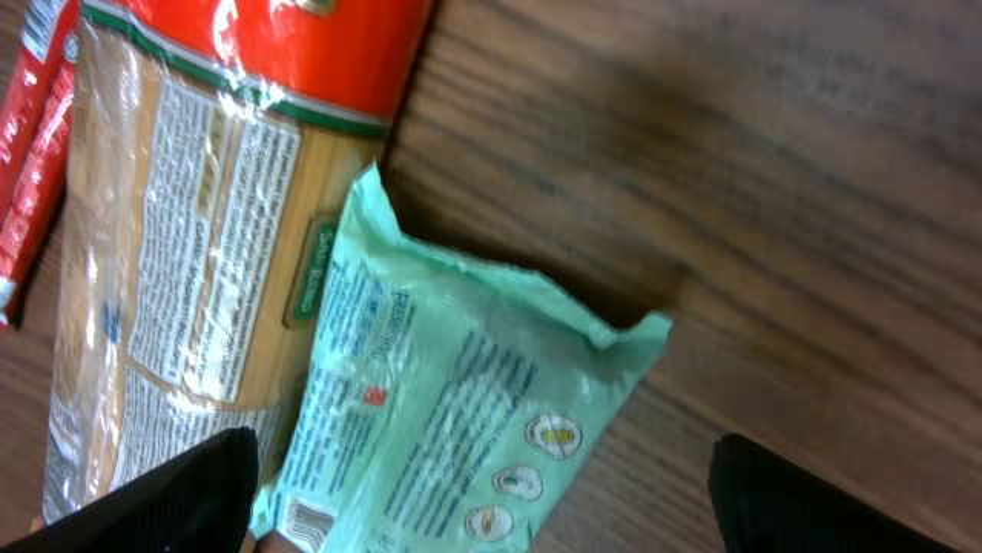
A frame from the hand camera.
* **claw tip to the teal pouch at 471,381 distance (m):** 0.019
